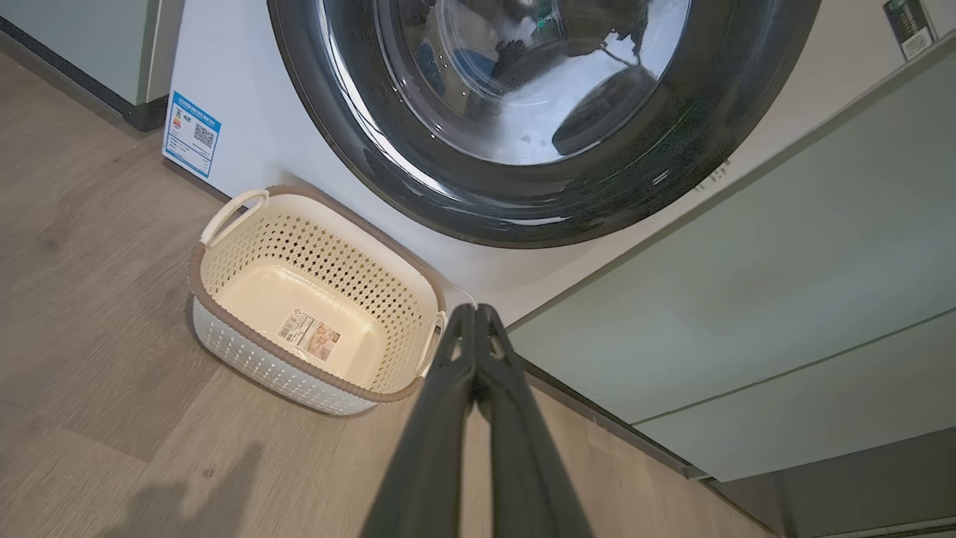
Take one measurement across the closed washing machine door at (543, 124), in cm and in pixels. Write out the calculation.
Actual size: about 45.2 cm
Endpoints: (314, 124), (757, 124)
Size in pixels = 757 - 314 = 443 px
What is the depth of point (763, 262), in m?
0.466
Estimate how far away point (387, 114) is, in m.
0.409
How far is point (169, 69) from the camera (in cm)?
43.3
